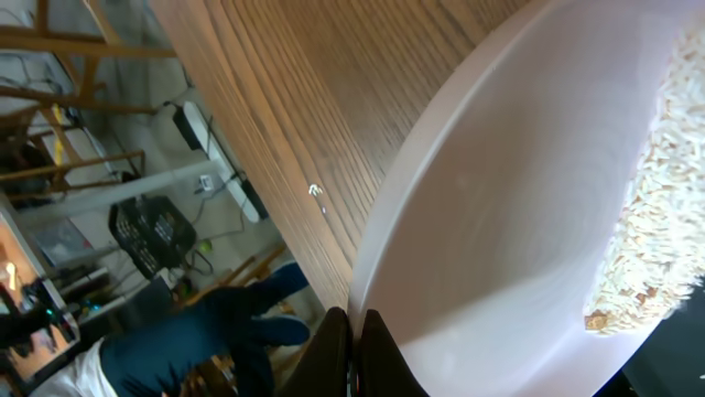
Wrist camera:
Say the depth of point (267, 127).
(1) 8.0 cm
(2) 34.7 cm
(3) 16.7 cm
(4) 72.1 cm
2

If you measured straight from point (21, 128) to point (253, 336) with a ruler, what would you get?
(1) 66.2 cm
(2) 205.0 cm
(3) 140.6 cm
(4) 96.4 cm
2

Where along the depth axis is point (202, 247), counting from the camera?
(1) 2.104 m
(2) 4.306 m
1

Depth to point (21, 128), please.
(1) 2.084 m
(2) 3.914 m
1

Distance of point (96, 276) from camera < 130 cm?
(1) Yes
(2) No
2

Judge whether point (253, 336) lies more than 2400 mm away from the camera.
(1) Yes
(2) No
2

